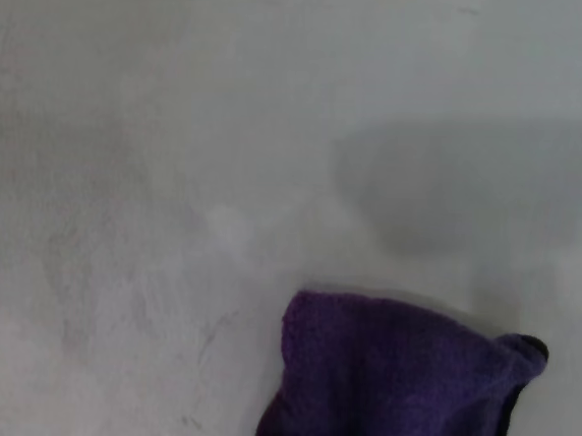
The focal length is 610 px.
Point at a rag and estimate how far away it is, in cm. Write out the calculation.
Pixel: (399, 369)
Edge pixels: (284, 363), (546, 363)
Apparent size = 546 - 284 = 262 px
Physical size ≈ 8.4 cm
Distance from the camera = focal length × physical size / apparent size = 610 × 8.4 / 262 = 19.6 cm
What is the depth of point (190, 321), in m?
0.204
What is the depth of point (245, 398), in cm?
19.9
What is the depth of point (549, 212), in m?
0.227
